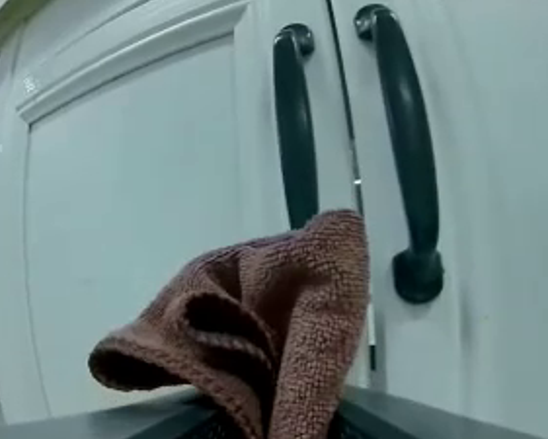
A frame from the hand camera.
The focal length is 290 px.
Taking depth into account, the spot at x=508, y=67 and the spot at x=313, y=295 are 12.5 centimeters apart.
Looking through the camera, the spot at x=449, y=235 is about 9.9 centimeters away.
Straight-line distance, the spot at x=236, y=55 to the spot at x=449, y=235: 13.0 centimeters.
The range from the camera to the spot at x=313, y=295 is 8.0 centimeters.
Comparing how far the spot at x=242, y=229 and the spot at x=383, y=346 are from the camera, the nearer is the spot at x=383, y=346.
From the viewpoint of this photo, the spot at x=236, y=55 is 14.1 centimeters away.
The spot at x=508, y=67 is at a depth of 9.8 centimeters.
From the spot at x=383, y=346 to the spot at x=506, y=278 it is 5.5 centimeters.
